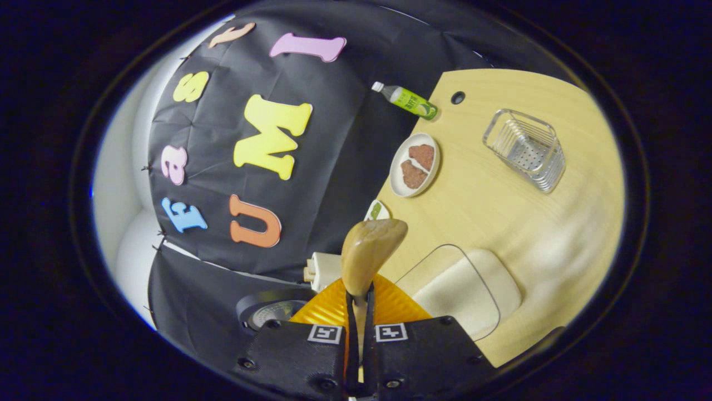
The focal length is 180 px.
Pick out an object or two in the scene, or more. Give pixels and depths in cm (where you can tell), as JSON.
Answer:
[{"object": "wire chopstick holder", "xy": [525, 149]}, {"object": "bench", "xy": [500, 223], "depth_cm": 22.2}, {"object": "wooden spoon", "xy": [370, 253], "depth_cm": 9.3}, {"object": "clear rice container", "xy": [461, 292]}]

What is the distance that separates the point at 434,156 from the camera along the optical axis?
40.0 cm

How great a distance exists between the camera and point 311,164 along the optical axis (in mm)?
708

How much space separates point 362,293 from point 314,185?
0.69 m

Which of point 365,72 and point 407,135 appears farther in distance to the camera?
point 407,135

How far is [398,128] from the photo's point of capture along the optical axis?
0.66 meters

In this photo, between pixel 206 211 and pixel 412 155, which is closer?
pixel 412 155

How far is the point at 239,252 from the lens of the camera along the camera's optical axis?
814 millimetres

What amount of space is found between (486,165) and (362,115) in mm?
513

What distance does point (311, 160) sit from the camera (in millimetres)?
700

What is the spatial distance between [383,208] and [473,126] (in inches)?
16.30

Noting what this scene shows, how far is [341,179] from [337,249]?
0.44 metres

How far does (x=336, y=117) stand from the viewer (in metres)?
0.61

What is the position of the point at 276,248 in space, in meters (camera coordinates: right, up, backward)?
(-0.440, -0.270, -0.874)

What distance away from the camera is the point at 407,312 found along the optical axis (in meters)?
0.08

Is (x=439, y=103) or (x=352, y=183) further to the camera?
(x=352, y=183)

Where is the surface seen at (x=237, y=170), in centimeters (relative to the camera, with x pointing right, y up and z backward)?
(-55.3, 17.6, -67.5)

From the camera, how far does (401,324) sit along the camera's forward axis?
0.06 m
